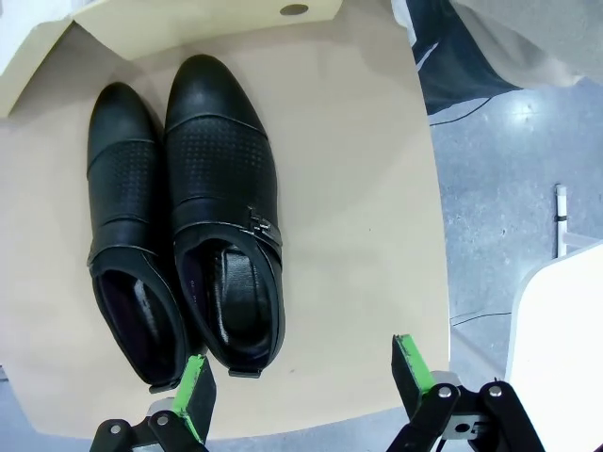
Of the spot at pixel <15, 230> and the shoes at <221, 187>, which is a longer way from the camera?
Answer: the spot at pixel <15, 230>
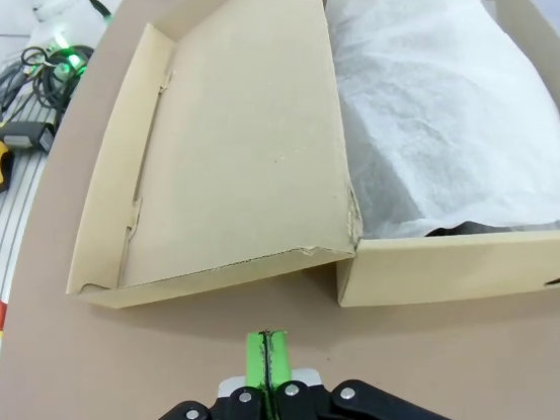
Of the spot at pixel <78, 189> and the spot at pixel <19, 419>, which is a longer way from the camera?
Answer: the spot at pixel <78, 189>
